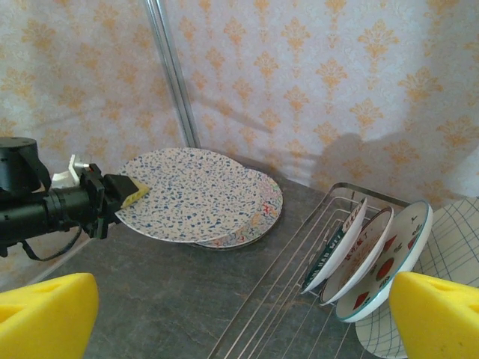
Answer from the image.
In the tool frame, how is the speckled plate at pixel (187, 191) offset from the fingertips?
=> left 9.5 centimetres, down 16.9 centimetres and forward 37.3 centimetres
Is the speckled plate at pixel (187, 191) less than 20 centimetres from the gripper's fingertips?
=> nope
